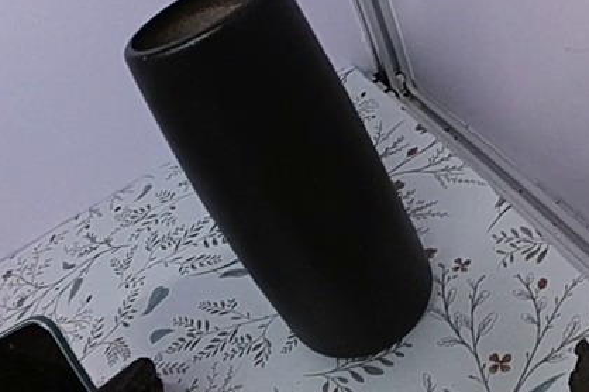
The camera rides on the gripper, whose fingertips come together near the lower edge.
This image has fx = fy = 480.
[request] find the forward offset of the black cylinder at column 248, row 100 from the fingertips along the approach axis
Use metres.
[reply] 0.10 metres
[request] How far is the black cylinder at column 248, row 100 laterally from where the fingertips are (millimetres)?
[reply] left 42 millimetres
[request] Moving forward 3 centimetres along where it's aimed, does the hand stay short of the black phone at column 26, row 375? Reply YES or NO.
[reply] YES
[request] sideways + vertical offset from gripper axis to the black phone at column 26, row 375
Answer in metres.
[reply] left 0.16 metres, down 0.09 metres
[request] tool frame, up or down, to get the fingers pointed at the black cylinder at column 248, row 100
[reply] up
